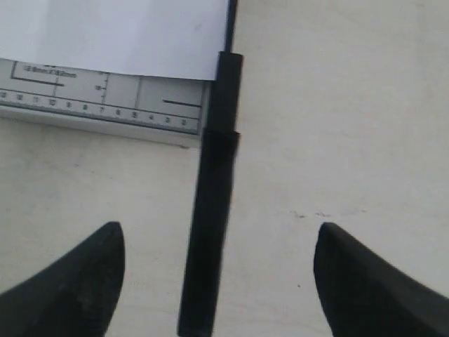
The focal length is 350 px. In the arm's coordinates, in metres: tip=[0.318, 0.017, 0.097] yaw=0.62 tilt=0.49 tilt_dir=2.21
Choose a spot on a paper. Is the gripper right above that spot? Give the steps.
Paper: pixel (151, 38)
Where the gripper would land: (220, 235)
Error right in the image ≈ -0.044 m
Error up in the image ≈ 0.117 m
Image right, in the arm's axes = (cos(yaw), sin(yaw)) = (cos(0.62), sin(0.62)) = (0.814, 0.581)
Image up, in the arm's axes = (-sin(yaw), cos(yaw)) = (-0.581, 0.814)
Move = error right · image right + error up · image up = -0.044 · (0.814, 0.581) + 0.117 · (-0.581, 0.814) = (-0.104, 0.070) m
Target = tip + move = (0.318, 0.017) + (-0.104, 0.070) = (0.214, 0.087) m
Length of the move = √((-0.104)² + 0.070²) = 0.125 m
Lined up (within 0.02 m)? 0.125 ≥ 0.02, so no
